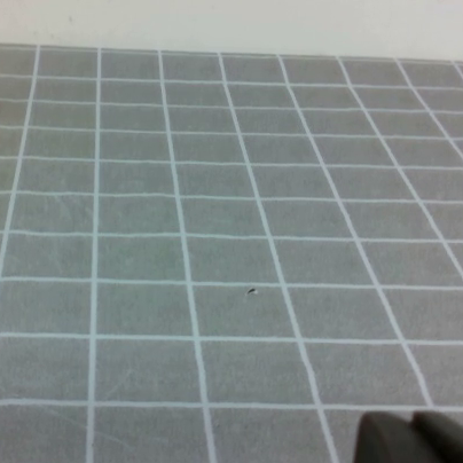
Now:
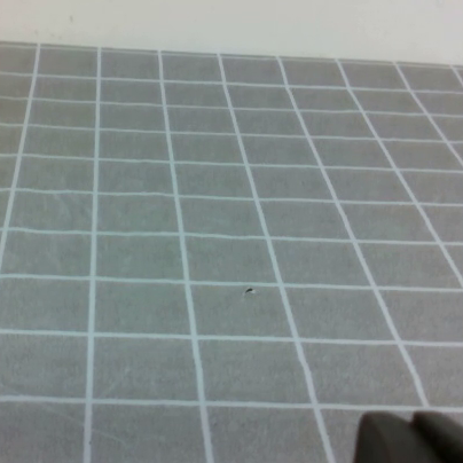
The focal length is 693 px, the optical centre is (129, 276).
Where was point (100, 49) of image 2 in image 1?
[100, 50]
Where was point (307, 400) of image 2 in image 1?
[311, 401]
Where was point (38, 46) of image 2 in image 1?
[37, 47]
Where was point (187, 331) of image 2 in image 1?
[189, 333]
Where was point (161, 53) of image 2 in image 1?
[161, 53]
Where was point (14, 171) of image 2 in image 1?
[14, 173]
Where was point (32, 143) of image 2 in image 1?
[33, 145]
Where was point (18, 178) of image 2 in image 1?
[19, 180]
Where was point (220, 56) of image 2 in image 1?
[221, 55]
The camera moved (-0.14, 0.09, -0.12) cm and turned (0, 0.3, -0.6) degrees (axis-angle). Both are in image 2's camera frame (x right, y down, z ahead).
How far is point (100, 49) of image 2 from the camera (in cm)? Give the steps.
Same point in image 1: (100, 50)
Lens distortion: small
Without the rotation = (100, 50) rotated by (0, -0.3, 0.6) degrees = (99, 50)
Disparity in x = 99 - 100 = -1 px, too small to triangulate
Estimated depth ~ 56.5 cm
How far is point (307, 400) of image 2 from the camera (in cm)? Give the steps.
Same point in image 1: (311, 401)
Lens distortion: small
Without the rotation = (311, 401) rotated by (0, -0.3, 0.6) degrees = (306, 403)
Disparity in y = 403 - 400 = 3 px, too small to triangulate
Estimated depth ~ 31.1 cm
